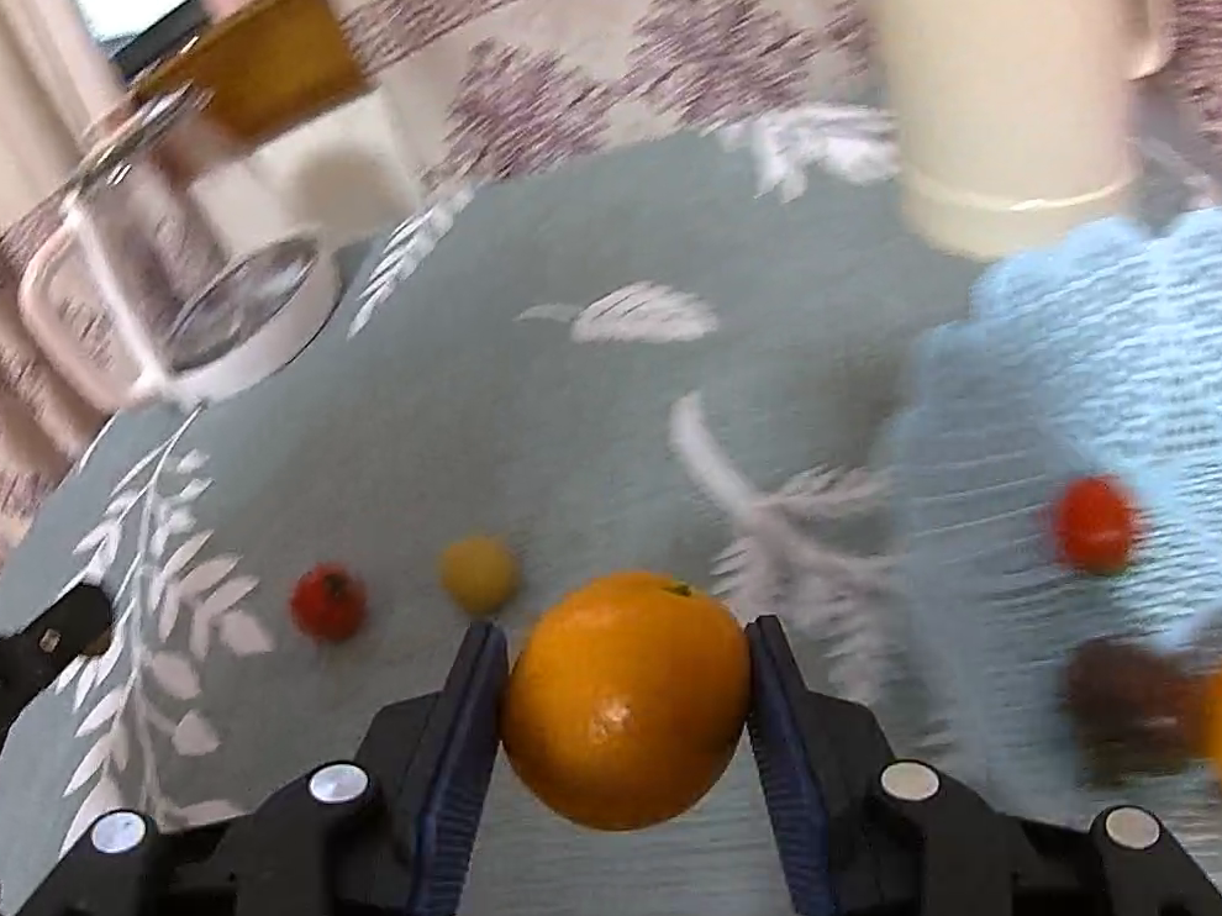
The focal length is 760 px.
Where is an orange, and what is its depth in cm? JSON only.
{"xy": [627, 690], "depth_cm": 10.2}
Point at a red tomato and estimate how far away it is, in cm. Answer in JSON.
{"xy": [1094, 512], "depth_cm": 17.5}
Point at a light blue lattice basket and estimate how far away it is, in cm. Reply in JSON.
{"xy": [1202, 362], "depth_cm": 19.6}
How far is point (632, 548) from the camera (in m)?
0.25
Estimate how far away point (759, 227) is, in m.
0.37
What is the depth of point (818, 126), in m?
0.42
